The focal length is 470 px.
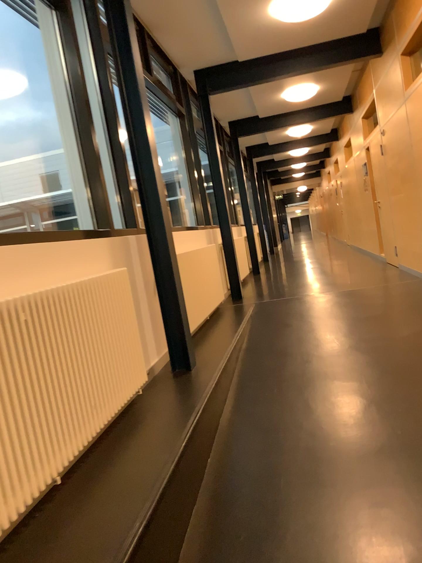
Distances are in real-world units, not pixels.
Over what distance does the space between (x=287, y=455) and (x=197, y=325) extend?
2098mm

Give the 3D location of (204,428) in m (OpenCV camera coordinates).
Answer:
(-0.03, 0.89, 2.70)

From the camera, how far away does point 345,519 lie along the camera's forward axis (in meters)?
1.96

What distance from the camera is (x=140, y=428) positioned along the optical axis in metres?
2.48

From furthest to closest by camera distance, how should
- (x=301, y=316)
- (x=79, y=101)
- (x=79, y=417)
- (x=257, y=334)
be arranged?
1. (x=301, y=316)
2. (x=257, y=334)
3. (x=79, y=101)
4. (x=79, y=417)

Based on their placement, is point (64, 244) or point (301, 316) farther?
point (301, 316)

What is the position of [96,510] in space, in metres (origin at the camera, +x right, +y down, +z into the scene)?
(-0.43, 0.89, 1.76)

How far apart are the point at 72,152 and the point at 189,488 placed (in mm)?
2213

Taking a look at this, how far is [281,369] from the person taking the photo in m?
3.68

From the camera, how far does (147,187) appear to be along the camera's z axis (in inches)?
133

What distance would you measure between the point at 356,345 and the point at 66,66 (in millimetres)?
3022

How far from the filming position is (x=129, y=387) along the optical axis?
2.73m

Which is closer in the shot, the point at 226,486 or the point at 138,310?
the point at 226,486

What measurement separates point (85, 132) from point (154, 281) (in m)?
1.16

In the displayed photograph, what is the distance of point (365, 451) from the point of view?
7.89 ft

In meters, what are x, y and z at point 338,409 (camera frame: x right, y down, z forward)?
(0.79, 0.83, 2.88)

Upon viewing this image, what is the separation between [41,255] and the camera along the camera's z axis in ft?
7.27

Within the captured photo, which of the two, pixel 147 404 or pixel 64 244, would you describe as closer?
pixel 64 244

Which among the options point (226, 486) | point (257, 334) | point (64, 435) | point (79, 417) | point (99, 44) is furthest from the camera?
point (257, 334)

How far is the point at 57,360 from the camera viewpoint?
6.59 feet

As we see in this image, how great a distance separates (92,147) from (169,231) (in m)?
0.80

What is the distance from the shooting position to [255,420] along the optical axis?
9.69ft

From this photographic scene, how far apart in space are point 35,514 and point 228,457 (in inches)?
44.4
